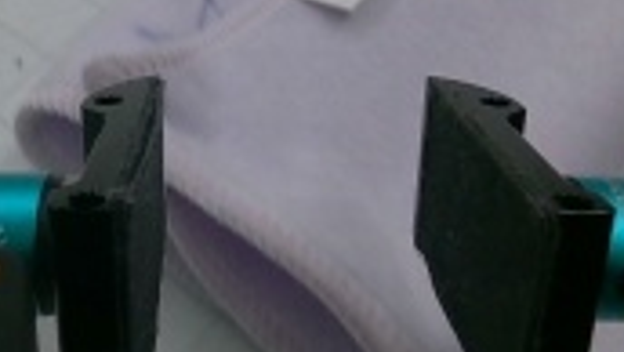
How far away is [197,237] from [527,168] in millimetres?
79

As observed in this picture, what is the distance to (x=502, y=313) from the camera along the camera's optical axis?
0.083 meters

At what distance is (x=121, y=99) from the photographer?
95mm

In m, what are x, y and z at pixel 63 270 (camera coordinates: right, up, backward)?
(-0.024, -0.009, -0.074)

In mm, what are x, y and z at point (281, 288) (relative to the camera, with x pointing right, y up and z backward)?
(-6, -20, -145)

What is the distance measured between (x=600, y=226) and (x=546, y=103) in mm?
117

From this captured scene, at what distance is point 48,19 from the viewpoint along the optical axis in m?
0.188

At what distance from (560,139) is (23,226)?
0.135 metres

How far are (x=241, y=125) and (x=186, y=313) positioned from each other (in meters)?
0.044

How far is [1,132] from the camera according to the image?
0.562 feet

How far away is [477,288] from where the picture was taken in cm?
9.0

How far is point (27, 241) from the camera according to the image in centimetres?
7.7

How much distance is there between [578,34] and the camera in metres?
0.200

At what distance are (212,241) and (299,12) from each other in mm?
72

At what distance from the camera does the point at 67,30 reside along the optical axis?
18.7 centimetres

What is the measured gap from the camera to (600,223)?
0.247ft

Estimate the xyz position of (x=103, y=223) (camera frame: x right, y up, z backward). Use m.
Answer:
(-0.020, -0.004, -0.073)
